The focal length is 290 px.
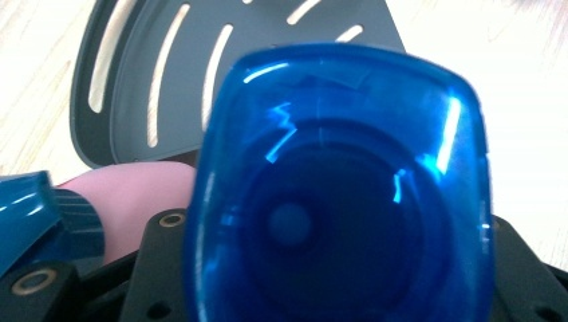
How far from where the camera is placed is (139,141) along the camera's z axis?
0.674 feet

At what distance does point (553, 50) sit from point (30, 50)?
39.4 cm

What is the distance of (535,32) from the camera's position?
0.684 feet

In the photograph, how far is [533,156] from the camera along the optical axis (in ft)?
0.627

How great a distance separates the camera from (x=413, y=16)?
0.216 m

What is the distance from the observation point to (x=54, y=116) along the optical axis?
217 mm

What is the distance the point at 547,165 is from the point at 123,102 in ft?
0.965

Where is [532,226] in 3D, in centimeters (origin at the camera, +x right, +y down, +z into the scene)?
(15.7, 4.1, 18.2)

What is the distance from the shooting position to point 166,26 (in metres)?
0.224

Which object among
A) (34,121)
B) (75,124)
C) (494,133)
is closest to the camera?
(75,124)

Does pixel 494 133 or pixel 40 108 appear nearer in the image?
pixel 494 133

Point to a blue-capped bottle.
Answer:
(339,195)

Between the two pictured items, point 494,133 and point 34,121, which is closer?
point 494,133

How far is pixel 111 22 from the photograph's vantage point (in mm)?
202

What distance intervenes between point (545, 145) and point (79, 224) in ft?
0.839

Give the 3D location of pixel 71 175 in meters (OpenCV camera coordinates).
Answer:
(-0.152, 0.010, 0.207)

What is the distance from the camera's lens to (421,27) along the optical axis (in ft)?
0.703

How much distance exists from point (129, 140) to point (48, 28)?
0.408 ft
